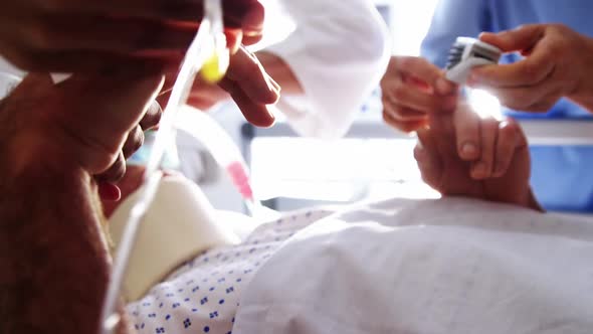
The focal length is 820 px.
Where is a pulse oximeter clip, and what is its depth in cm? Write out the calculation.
Pixel: (469, 57)
Edges: (446, 69), (495, 46)
Apparent size = sqrt((495 - 446)**2 + (69 - 46)**2) = 54 px
Physical size ~ 4.2 cm
Depth = focal length * physical size / apparent size = 820 * 4.2 / 54 = 63.8 cm
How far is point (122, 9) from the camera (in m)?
0.37
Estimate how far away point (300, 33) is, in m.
0.85
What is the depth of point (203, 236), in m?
0.71
